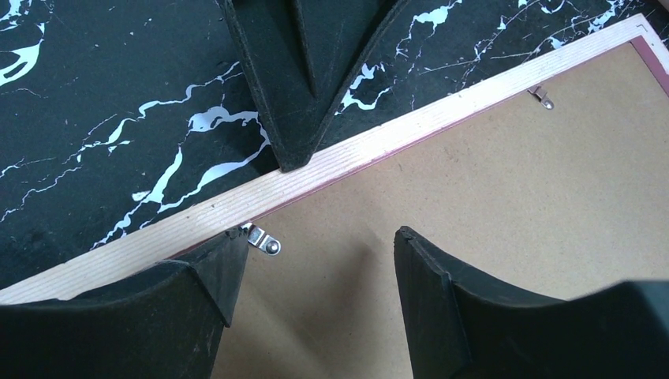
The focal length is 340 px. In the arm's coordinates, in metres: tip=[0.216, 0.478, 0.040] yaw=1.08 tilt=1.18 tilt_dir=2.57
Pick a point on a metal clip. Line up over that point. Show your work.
Metal clip: at (261, 240)
Spot straight below the gripper: (312, 238)
Gap right in the picture ≈ -0.024 m
Gap up in the picture ≈ -0.002 m
Picture right, in the arm's axes = (cos(yaw), sin(yaw)) = (cos(1.08), sin(1.08)) = (0.471, 0.882)
Picture up, in the arm's axes = (-sin(yaw), cos(yaw)) = (-0.882, 0.471)
Move = gap right · picture right + gap up · picture up = -0.024 · (0.471, 0.882) + (-0.002) · (-0.882, 0.471) = (-0.010, -0.022) m
Goal = tip + move = (0.216, 0.478) + (-0.010, -0.022) = (0.206, 0.456) m
Length of the move = √((-0.010)² + (-0.022)²) = 0.024 m
Lined up before the move (within 0.02 m)? 0.024 ≥ 0.02, so no
